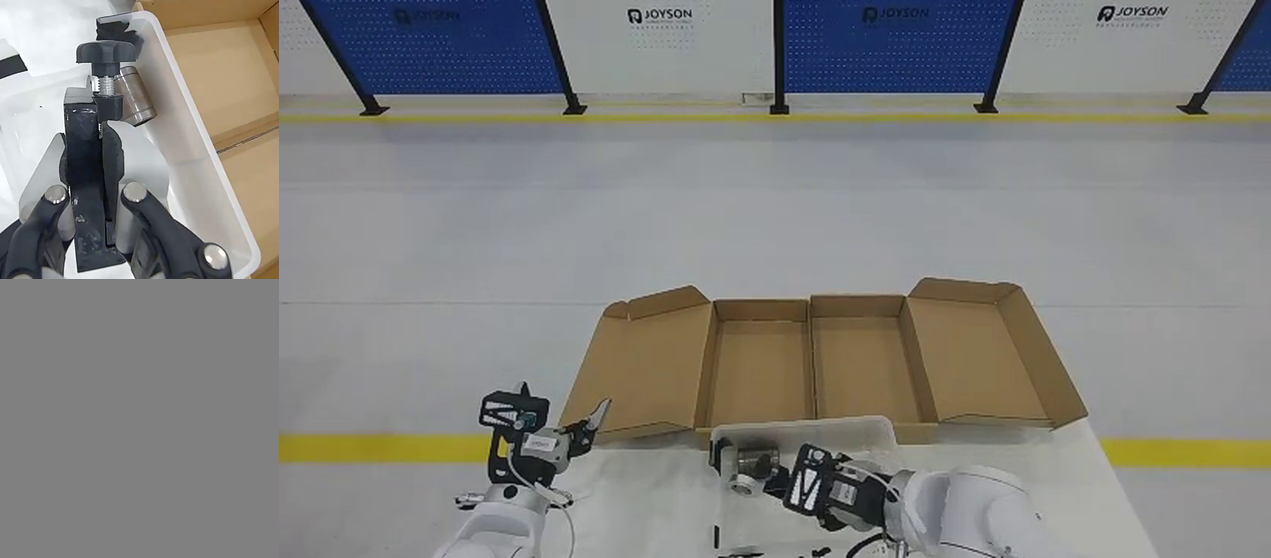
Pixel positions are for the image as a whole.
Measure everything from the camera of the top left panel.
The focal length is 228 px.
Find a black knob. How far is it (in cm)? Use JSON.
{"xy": [106, 52], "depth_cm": 12.3}
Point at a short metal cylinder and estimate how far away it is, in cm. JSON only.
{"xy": [137, 101], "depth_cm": 27.2}
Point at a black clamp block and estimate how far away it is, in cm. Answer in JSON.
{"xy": [87, 182], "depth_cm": 12.1}
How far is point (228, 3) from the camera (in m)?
0.362
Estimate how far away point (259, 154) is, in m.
0.368
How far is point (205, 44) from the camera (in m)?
0.383
